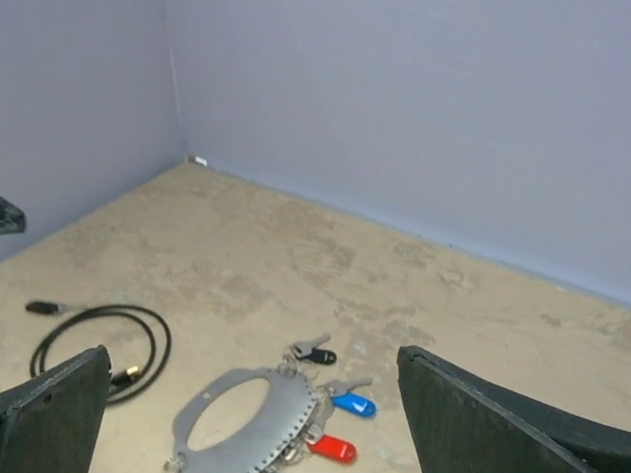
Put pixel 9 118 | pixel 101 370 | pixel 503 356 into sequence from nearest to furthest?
1. pixel 101 370
2. pixel 503 356
3. pixel 9 118

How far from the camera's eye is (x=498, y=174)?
27.49 inches

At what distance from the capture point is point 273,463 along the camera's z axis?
464 mm

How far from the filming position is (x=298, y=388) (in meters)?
0.533

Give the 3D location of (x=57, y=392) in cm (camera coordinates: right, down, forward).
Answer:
(-5.7, 3.4, 10.3)

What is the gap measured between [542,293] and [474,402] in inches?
24.86

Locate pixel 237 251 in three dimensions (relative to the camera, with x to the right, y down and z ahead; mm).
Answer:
(-119, 23, 742)

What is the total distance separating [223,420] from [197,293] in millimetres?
210

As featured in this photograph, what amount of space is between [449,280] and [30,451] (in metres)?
0.649

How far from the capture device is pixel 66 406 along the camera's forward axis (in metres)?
0.107

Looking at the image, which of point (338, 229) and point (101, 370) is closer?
point (101, 370)

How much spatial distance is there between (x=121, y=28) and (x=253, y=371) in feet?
2.059

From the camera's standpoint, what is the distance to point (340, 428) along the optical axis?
0.498m

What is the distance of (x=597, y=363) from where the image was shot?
0.578m

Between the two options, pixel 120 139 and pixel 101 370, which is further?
pixel 120 139

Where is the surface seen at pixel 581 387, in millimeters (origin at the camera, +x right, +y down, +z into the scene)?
(278, 160, 549)

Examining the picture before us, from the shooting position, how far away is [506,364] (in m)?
0.574

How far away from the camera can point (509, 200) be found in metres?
0.709

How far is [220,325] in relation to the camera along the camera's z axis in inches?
24.16

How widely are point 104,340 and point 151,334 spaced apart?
5.8cm

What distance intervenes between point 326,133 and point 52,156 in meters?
0.451

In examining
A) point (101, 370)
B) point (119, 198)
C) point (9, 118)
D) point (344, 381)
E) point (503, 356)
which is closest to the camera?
point (101, 370)

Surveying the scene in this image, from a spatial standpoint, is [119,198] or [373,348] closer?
[373,348]
